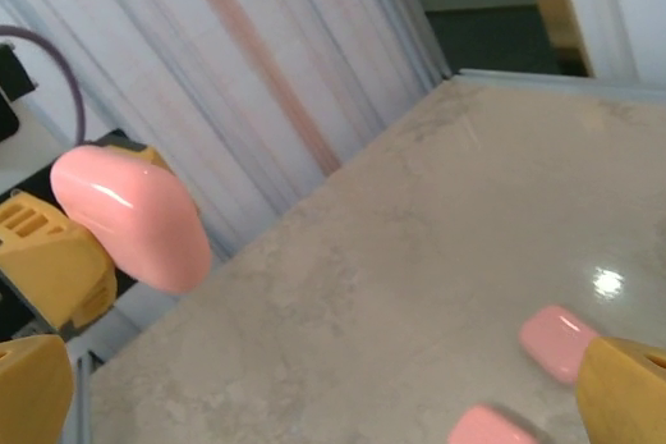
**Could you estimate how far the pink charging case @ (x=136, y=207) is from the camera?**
I'd say 14.1cm.

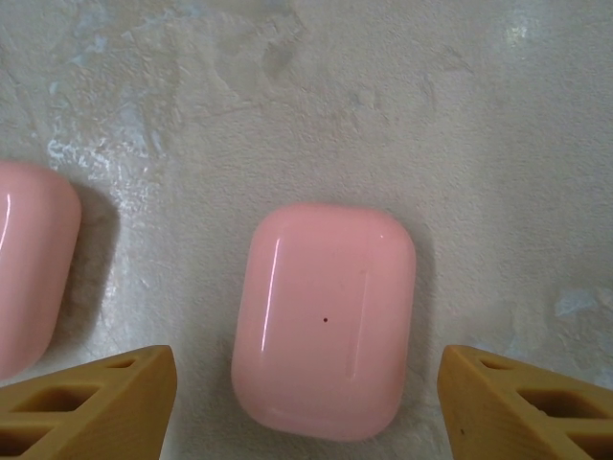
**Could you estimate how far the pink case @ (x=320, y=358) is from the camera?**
I'd say 9.3cm.

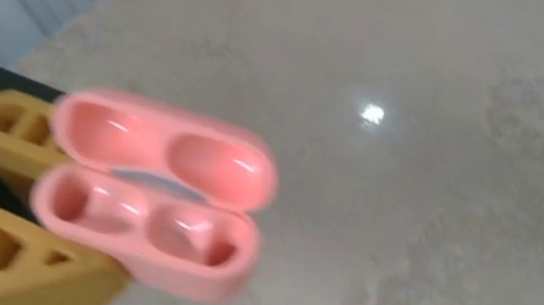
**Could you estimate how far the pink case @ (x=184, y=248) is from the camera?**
I'd say 14.6cm.

